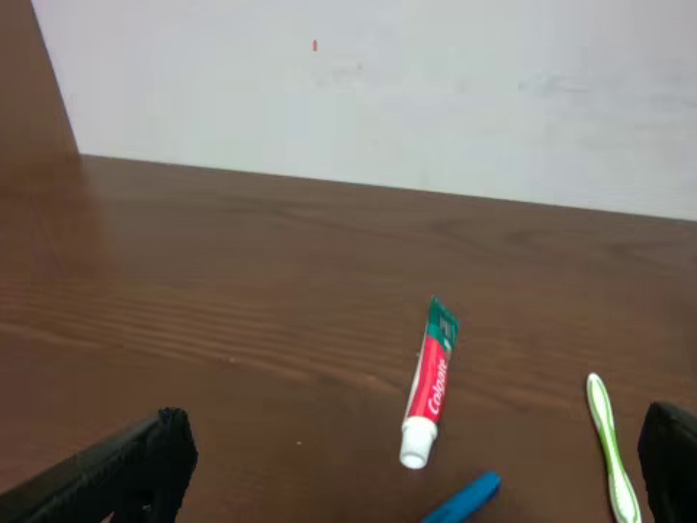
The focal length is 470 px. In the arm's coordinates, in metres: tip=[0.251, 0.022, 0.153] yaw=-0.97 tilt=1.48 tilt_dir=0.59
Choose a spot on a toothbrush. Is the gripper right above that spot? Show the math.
Toothbrush: pixel (607, 433)
Where the gripper would land: below the picture
Gap right in the picture ≈ 0.140 m
Gap up in the picture ≈ 0.132 m
Picture right, in the arm's axes = (cos(yaw), sin(yaw)) = (cos(-0.97), sin(-0.97)) = (0.565, -0.825)
Picture up, in the arm's axes = (-sin(yaw), cos(yaw)) = (0.825, 0.565)
Move = gap right · picture right + gap up · picture up = 0.140 · (0.565, -0.825) + 0.132 · (0.825, 0.565) = (0.188, -0.041) m
New position = tip + move = (0.251, 0.022) + (0.188, -0.041) = (0.439, -0.019) m
Distance to move = √(0.188² + (-0.041)²) = 0.192 m
Lined up (within 0.02 m)? 0.192 ≥ 0.02, so no
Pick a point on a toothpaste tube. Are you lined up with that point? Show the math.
Toothpaste tube: pixel (429, 384)
Where the gripper would land: below the picture
Gap right in the picture ≈ 0.027 m
Gap up in the picture ≈ 0.156 m
Picture right, in the arm's axes = (cos(yaw), sin(yaw)) = (cos(-0.97), sin(-0.97)) = (0.565, -0.825)
Picture up, in the arm's axes = (-sin(yaw), cos(yaw)) = (0.825, 0.565)
Move = gap right · picture right + gap up · picture up = 0.027 · (0.565, -0.825) + 0.156 · (0.825, 0.565) = (0.144, 0.066) m
New position = tip + move = (0.251, 0.022) + (0.144, 0.066) = (0.395, 0.088) m
Distance to move = √(0.144² + 0.066²) = 0.158 m
Lined up (within 0.02 m)? 0.158 ≥ 0.02, so no
